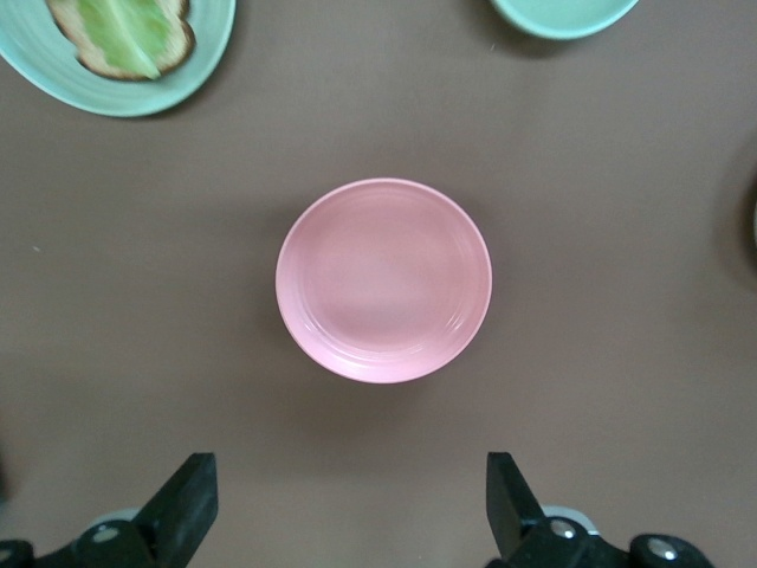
Comparing the pink plate located at x=385, y=266 with the green plate located at x=32, y=44, the object closer to the gripper's fingertips is the pink plate.
the way the pale green bowl located at x=545, y=18 has to move sideways to be horizontally centred in the shot: left.
Toward the pale green bowl located at x=545, y=18, the pink plate located at x=385, y=266 must move in the image in this vertical direction: up.
